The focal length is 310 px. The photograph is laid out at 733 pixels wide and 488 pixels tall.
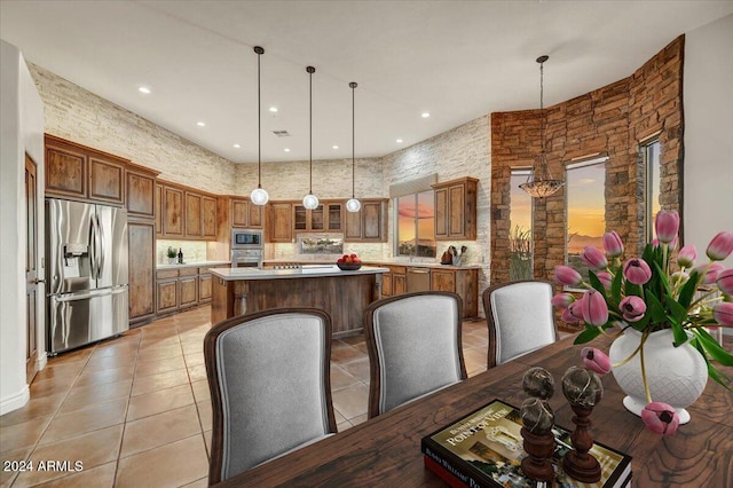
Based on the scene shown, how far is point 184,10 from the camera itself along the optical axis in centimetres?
288

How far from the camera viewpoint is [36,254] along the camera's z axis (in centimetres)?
306

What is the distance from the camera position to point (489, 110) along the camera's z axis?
500 cm

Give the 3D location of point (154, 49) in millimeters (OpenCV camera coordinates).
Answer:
(-2358, -2155, 3457)

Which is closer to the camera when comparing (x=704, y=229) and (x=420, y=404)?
(x=420, y=404)

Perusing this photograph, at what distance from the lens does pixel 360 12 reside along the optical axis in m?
2.87

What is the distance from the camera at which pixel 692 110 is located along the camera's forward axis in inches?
121

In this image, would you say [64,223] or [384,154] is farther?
[384,154]

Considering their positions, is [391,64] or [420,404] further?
[391,64]

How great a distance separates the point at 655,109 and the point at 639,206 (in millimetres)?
1136

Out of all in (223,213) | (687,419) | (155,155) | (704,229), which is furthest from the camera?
(223,213)

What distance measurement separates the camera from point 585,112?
4.46 metres

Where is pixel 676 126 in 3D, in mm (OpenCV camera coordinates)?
(3186, -1207, 3203)

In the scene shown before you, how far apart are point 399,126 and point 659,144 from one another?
3664 mm

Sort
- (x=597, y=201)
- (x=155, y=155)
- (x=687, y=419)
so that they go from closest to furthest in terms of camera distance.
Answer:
(x=687, y=419) → (x=597, y=201) → (x=155, y=155)

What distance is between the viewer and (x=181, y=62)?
12.1 feet

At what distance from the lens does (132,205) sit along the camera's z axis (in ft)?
15.1

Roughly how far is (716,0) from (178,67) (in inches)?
214

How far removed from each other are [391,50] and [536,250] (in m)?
3.61

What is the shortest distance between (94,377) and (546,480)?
3.88 m

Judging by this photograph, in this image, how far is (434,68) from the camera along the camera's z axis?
3.79 metres

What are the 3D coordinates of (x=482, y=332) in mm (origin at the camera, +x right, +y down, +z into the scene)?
(1668, 1274, 4469)

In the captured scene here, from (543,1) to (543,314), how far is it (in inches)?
108
